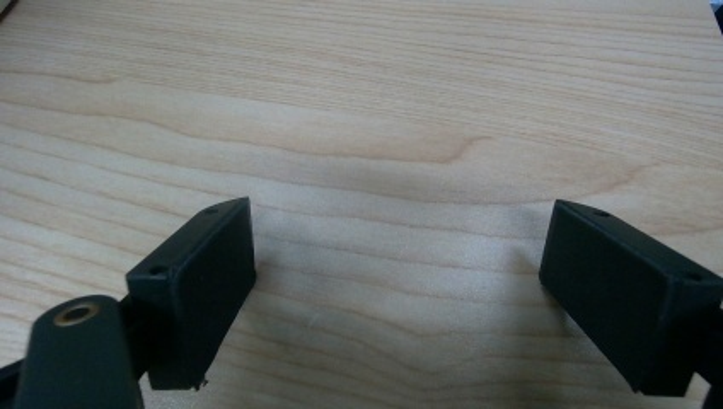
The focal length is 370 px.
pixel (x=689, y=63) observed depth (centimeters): 13.9
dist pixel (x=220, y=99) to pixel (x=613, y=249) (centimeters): 12.5
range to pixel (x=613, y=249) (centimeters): 6.9
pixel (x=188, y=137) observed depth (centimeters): 12.5
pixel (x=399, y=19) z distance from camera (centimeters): 15.2
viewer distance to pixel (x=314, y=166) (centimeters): 11.9
